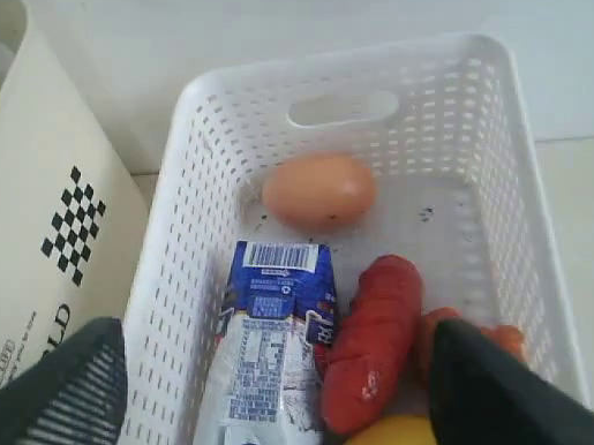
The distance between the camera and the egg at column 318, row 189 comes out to 11.0 inches.
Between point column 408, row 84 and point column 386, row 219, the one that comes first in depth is point column 408, row 84.
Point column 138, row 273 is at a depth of 8.4 inches.
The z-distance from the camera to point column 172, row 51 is 11.0 inches.
